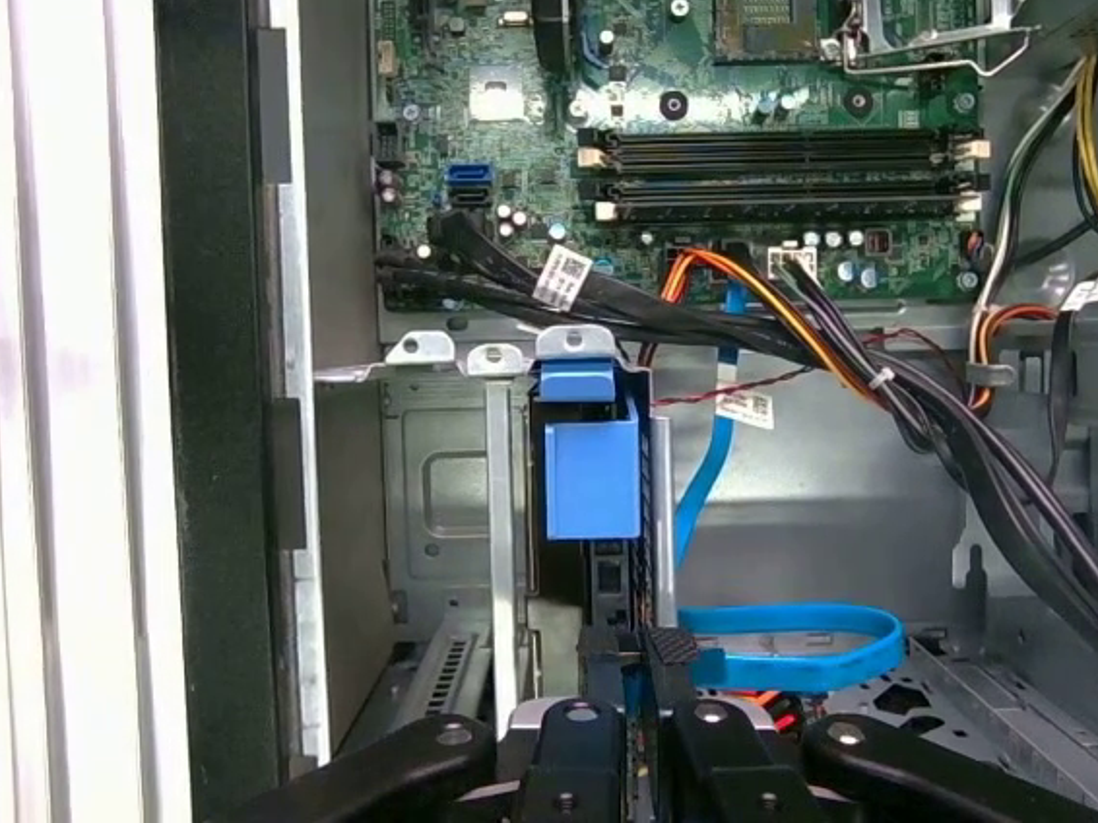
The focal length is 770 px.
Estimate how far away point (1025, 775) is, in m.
0.233
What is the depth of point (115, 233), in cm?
32.7
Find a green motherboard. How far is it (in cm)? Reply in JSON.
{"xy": [641, 148], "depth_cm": 30.3}
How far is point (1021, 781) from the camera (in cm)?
9.5
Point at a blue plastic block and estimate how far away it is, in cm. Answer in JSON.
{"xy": [590, 455], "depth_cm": 17.2}
